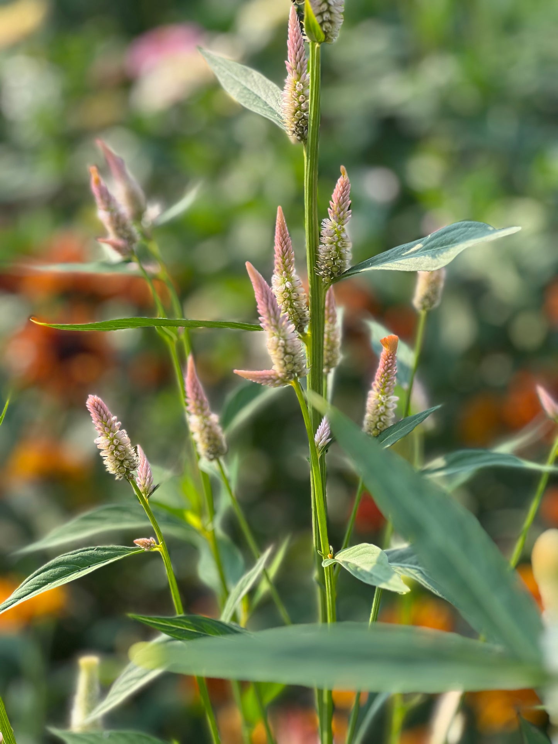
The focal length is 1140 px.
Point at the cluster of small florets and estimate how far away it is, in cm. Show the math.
Pixel: (336, 233)
Edges: (327, 283), (342, 166)
Apparent size = √((342 - 327)² + (283 - 166)²) = 118 px
Real size ≈ 4.4 cm
Distance = focal length × real size / apparent size = 1140 × 4.4 / 118 = 42.5 cm
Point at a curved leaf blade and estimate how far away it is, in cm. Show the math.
Pixel: (431, 248)
Edges: (334, 280), (520, 227)
Apparent size = √((520 - 334)² + (280 - 227)²) = 193 px
Real size ≈ 7.1 cm
Distance = focal length × real size / apparent size = 1140 × 7.1 / 193 = 41.9 cm
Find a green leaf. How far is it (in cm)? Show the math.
Pixel: (350, 658)
Edges: (132, 649), (543, 670)
Apparent size = √((543 - 132)² + (670 - 649)²) = 412 px
Real size ≈ 10.6 cm
Distance = focal length × real size / apparent size = 1140 × 10.6 / 412 = 29.3 cm
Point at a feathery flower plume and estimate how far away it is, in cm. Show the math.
Pixel: (296, 82)
Edges: (293, 5), (296, 141)
Apparent size = √((296 - 293)² + (141 - 5)²) = 136 px
Real size ≈ 5.1 cm
Distance = focal length × real size / apparent size = 1140 × 5.1 / 136 = 42.8 cm
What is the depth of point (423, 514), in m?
0.328
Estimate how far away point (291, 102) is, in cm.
42.8
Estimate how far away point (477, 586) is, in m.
0.323
